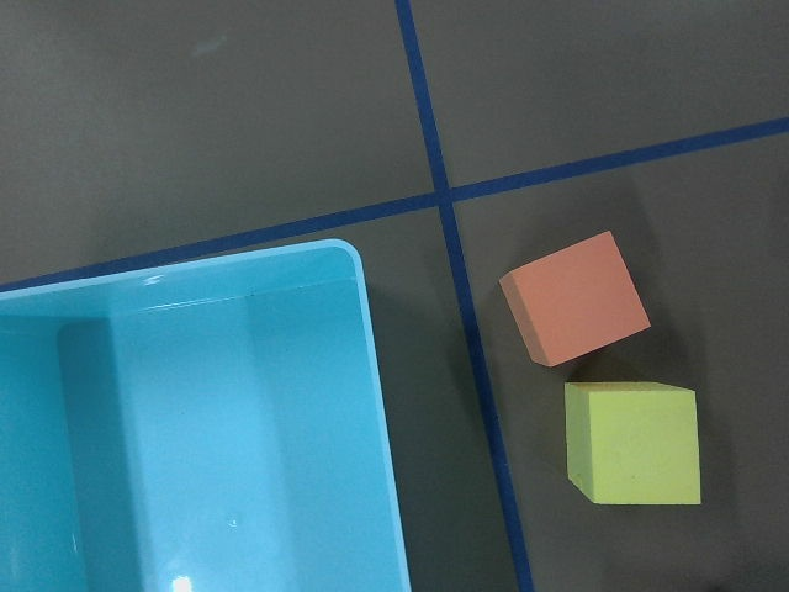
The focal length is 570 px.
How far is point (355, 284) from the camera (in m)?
0.401
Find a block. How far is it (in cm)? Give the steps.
Pixel: (573, 301)
Edges: (554, 252), (594, 349)
Apparent size = √((594 − 554)² + (349 − 252)²) = 105 px
Real size ≈ 6.1 cm
Depth = focal length × real size ÷ apparent size = 570 × 6.1 ÷ 105 = 33.1 cm
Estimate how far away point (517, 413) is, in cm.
39.2
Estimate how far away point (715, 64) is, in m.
0.394
